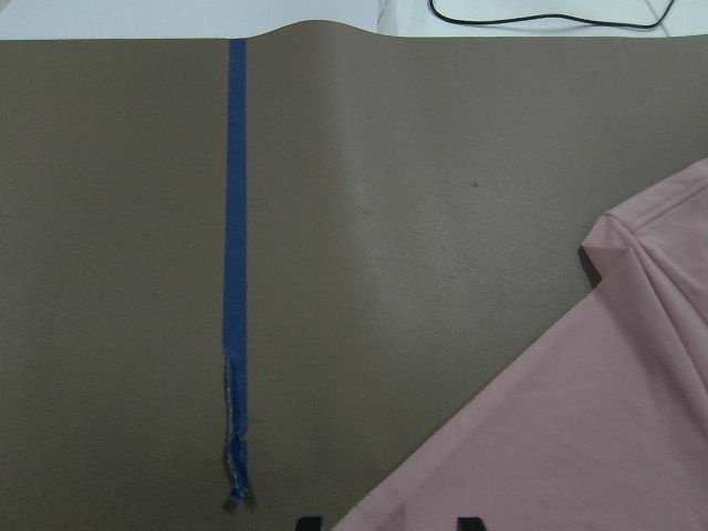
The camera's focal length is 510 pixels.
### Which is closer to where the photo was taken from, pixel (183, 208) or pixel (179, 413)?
Pixel (179, 413)

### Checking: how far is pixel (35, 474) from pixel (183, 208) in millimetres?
123 millimeters

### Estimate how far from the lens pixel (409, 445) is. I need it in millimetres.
197 millimeters

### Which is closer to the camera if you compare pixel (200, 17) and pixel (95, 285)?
Pixel (95, 285)

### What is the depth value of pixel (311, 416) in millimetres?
200 millimeters

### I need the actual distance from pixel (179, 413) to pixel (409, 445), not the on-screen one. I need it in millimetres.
89 millimeters

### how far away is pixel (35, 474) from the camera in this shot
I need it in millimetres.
184 millimeters

